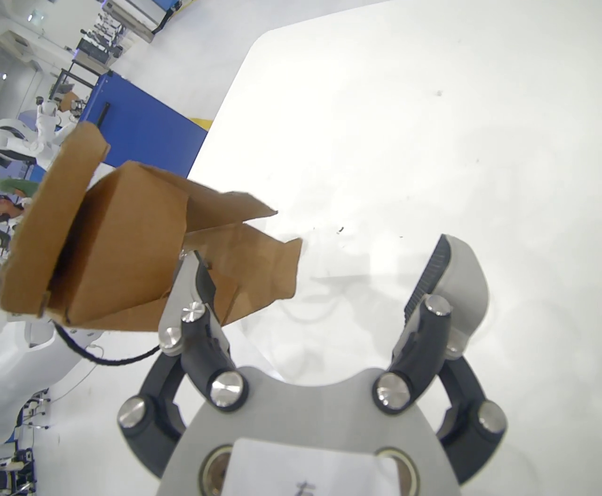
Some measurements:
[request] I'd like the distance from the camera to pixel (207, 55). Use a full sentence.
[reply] Pixel (207, 55) lies at roughly 2.644 metres from the camera.
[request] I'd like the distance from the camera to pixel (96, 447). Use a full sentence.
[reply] Pixel (96, 447) lies at roughly 1.926 metres from the camera.
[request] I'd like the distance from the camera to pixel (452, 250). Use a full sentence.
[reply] Pixel (452, 250) lies at roughly 0.085 metres from the camera.
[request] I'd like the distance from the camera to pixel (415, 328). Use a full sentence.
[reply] Pixel (415, 328) lies at roughly 0.073 metres from the camera.
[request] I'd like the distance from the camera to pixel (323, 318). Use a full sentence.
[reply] Pixel (323, 318) lies at roughly 0.281 metres from the camera.
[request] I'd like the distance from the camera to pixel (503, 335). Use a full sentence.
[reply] Pixel (503, 335) lies at roughly 0.189 metres from the camera.
